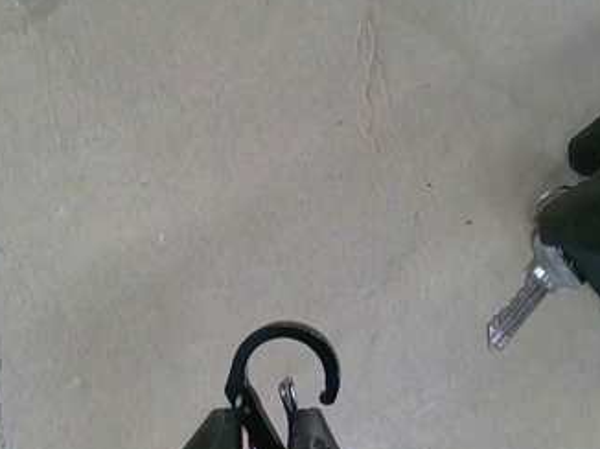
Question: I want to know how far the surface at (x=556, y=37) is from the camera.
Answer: 243 millimetres

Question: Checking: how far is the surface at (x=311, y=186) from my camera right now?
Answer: 214 millimetres

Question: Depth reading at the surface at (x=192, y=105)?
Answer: 206 millimetres

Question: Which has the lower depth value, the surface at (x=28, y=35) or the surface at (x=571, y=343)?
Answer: the surface at (x=28, y=35)

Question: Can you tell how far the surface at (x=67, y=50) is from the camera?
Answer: 198 millimetres

